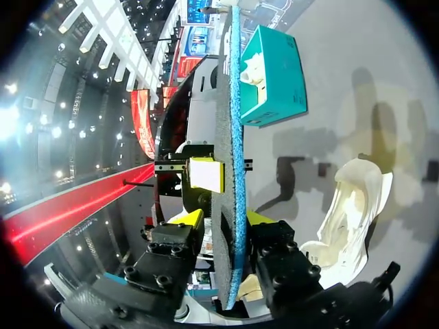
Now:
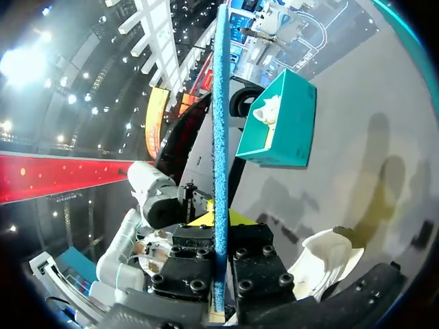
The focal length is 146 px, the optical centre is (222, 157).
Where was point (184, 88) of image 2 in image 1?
[162, 82]
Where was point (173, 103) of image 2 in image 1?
[155, 100]
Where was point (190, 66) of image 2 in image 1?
[161, 59]
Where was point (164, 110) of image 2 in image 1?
[148, 110]
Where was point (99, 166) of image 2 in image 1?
[104, 184]
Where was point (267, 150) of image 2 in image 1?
[264, 102]
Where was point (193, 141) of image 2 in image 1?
[186, 128]
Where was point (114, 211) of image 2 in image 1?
[132, 222]
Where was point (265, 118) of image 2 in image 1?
[251, 79]
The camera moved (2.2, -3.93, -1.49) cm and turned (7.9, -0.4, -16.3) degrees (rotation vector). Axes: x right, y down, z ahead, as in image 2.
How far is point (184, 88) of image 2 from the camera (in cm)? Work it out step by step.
Same point in image 1: (162, 82)
Lens distortion: too large to triangulate
Depth by eye ≈ 617.8 cm
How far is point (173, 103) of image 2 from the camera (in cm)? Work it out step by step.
Same point in image 1: (155, 100)
Lens distortion: too large to triangulate
Depth by eye ≈ 608.2 cm
